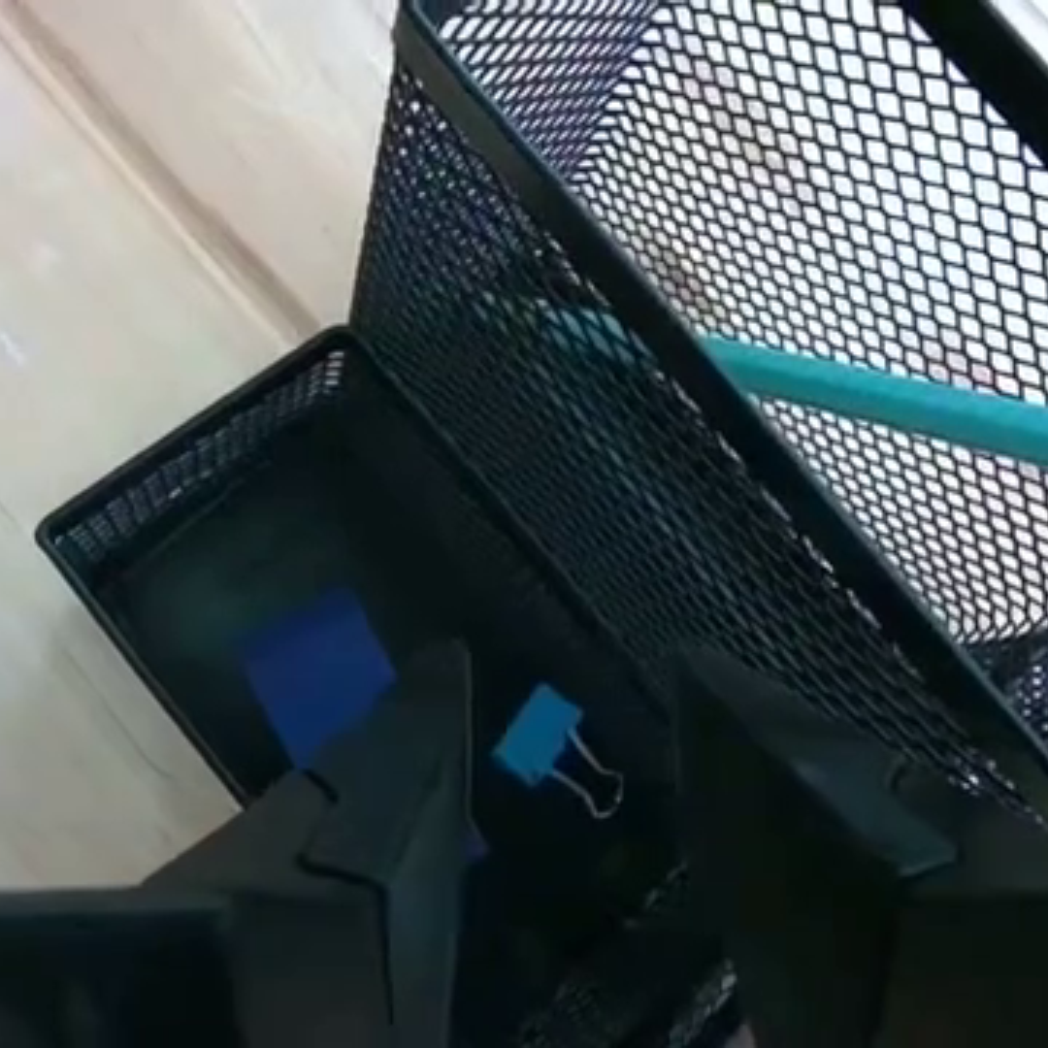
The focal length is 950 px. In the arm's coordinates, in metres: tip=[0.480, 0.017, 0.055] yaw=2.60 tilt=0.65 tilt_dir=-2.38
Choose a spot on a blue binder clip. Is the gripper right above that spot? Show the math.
Blue binder clip: at (551, 746)
Going straight down, the gripper lands at: (499, 715)
Gap right in the image ~ 0.009 m
Gap up in the image ~ -0.005 m
Image right, in the arm's axes = (cos(yaw), sin(yaw)) = (cos(2.60), sin(2.60)) = (-0.857, 0.516)
Image up, in the arm's axes = (-sin(yaw), cos(yaw)) = (-0.516, -0.857)
Move = gap right * image right + gap up * image up = 0.009 * (-0.857, 0.516) + (-0.005) * (-0.516, -0.857) = (-0.005, 0.009) m
Goal = tip + move = (0.480, 0.017) + (-0.005, 0.009) = (0.475, 0.026) m
Distance to move = sqrt((-0.005)**2 + 0.009**2) = 0.010 m
Lined up (within 0.02 m)? 0.010 < 0.02, so yes
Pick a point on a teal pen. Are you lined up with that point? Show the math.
Teal pen: at (1031, 438)
Going straight down, the gripper lands at: (499, 715)
Gap right in the image ~ 0.047 m
Gap up in the image ~ 0.027 m
Image right, in the arm's axes = (cos(yaw), sin(yaw)) = (cos(2.60), sin(2.60)) = (-0.857, 0.516)
Image up, in the arm's axes = (-sin(yaw), cos(yaw)) = (-0.516, -0.857)
Move = gap right * image right + gap up * image up = 0.047 * (-0.857, 0.516) + 0.027 * (-0.516, -0.857) = (-0.054, 0.001) m
Goal = tip + move = (0.480, 0.017) + (-0.054, 0.001) = (0.426, 0.018) m
Distance to move = sqrt((-0.054)**2 + 0.001**2) = 0.054 m
Lined up (within 0.02 m)? 0.054 >= 0.02, so no
